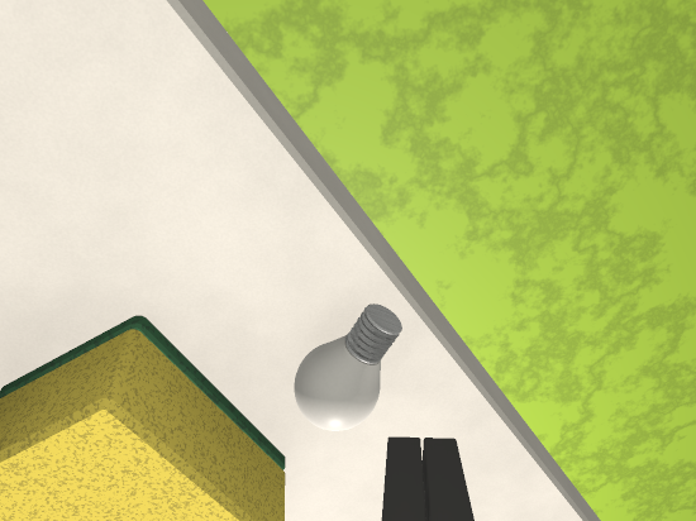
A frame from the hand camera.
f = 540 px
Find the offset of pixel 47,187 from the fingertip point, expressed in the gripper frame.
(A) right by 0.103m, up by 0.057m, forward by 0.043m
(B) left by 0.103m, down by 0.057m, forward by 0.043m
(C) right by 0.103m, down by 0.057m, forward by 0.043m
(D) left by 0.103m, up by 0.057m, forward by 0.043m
(D) left by 0.103m, up by 0.057m, forward by 0.043m
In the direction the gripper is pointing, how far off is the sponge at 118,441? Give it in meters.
0.017m
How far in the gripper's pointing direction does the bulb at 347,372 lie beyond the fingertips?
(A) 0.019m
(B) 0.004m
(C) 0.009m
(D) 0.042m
(D) 0.042m
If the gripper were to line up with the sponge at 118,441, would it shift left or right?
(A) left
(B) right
(A) left
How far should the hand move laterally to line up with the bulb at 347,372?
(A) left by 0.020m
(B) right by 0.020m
(A) left by 0.020m
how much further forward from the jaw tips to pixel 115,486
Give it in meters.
0.018m
